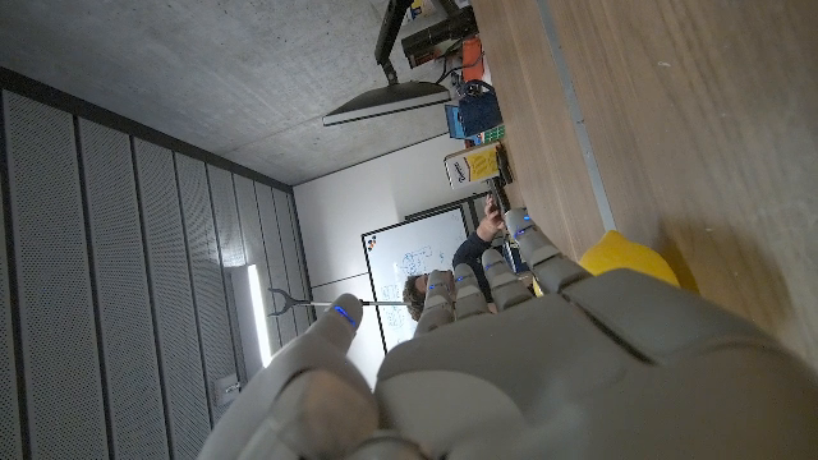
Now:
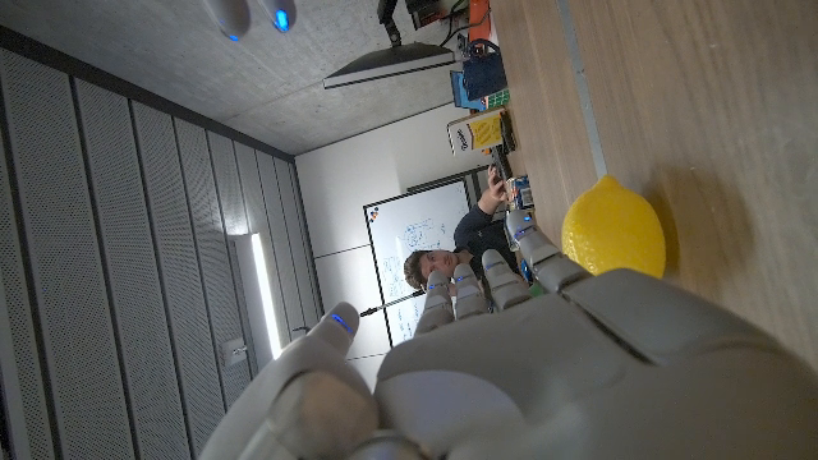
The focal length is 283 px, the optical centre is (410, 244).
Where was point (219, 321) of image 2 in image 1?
[212, 357]
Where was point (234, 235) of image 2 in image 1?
[230, 267]
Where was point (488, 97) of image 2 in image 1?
[484, 133]
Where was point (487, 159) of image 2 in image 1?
[483, 188]
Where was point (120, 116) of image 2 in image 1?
[121, 153]
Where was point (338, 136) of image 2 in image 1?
[336, 166]
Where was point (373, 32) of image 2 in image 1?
[370, 70]
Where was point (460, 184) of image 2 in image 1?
[457, 212]
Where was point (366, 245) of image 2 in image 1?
[364, 274]
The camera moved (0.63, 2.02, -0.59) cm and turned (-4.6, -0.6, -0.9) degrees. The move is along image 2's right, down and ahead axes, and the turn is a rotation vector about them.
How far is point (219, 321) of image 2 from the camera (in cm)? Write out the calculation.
Match in image 1: (212, 357)
Lens distortion: small, but non-square pixels can throw off triangulation
Depth ≈ 156.8 cm
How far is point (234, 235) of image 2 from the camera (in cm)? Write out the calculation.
Match in image 1: (230, 267)
Lens distortion: small
With the camera's turn undone = (230, 267) rotated by (4.6, 0.6, 0.9) degrees = (234, 241)
Parallax in y = 241 - 235 = 6 px, too small to triangulate
Depth ≈ 178.3 cm
